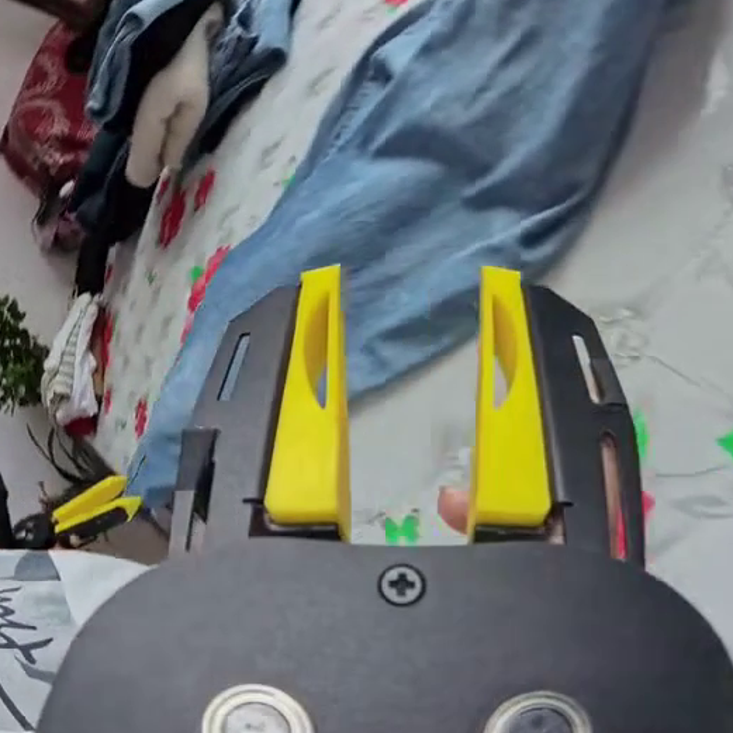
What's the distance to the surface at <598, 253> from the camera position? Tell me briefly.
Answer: Approximately 8.8in.
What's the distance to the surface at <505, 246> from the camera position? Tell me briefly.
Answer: Approximately 9.9in.
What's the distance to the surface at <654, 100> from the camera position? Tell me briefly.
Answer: Approximately 7.4in.
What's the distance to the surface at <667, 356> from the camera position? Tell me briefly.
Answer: Approximately 7.6in.
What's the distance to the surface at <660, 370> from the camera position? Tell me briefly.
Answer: Approximately 7.8in.
